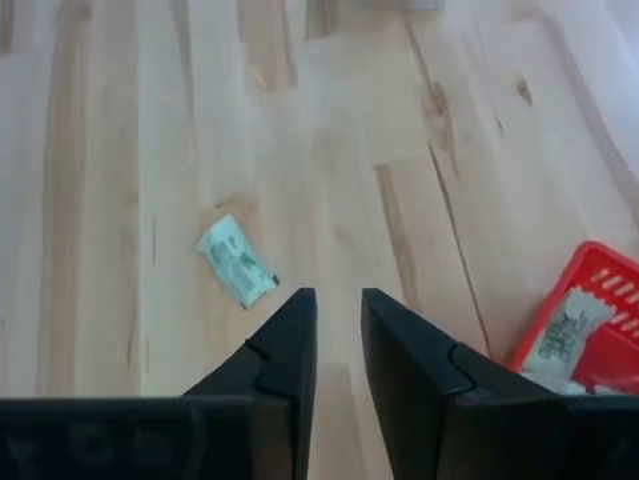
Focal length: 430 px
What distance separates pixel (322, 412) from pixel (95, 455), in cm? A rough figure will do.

Approx. 24 cm

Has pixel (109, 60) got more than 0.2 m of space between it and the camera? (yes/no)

Yes

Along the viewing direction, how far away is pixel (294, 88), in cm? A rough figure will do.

Approx. 35 cm

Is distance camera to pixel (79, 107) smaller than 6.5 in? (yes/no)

No

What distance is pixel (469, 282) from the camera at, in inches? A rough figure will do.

Approx. 11 in

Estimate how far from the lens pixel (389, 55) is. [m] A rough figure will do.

Approx. 0.35 m

